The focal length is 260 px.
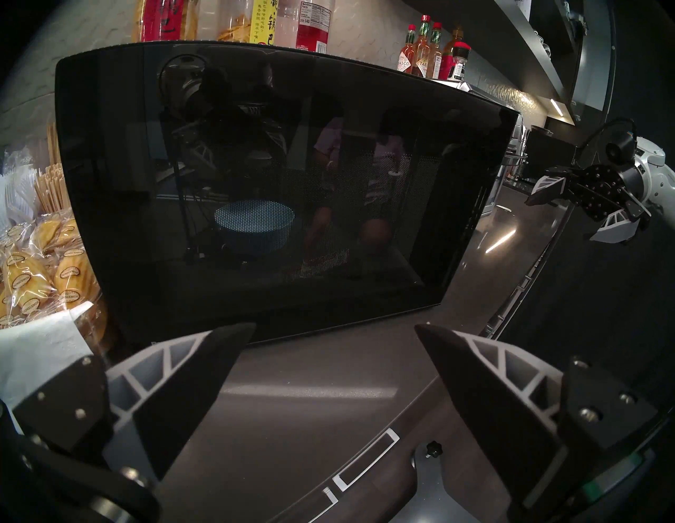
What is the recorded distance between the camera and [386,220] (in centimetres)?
27.1

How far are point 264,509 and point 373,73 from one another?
35.7 centimetres

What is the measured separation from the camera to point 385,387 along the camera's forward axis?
28.9 cm

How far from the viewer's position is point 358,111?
0.20 metres

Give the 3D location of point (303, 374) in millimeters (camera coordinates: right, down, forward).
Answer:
(-38, 132, 288)

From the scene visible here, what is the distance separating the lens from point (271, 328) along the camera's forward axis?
0.30 metres

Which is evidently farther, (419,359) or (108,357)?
(419,359)

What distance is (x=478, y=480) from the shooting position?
0.82m

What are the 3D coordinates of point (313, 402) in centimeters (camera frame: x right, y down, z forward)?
(-2.4, 15.2, 26.2)

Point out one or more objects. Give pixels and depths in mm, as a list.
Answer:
- bowl (254,230): 223 mm

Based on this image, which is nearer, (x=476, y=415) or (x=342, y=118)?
(x=476, y=415)

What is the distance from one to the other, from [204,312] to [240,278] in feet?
0.18

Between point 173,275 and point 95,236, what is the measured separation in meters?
0.07

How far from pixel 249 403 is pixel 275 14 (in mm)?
531

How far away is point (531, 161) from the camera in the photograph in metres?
1.65

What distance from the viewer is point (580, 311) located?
2.559 ft

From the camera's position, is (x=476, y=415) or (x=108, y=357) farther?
(x=108, y=357)

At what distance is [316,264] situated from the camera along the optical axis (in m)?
0.27
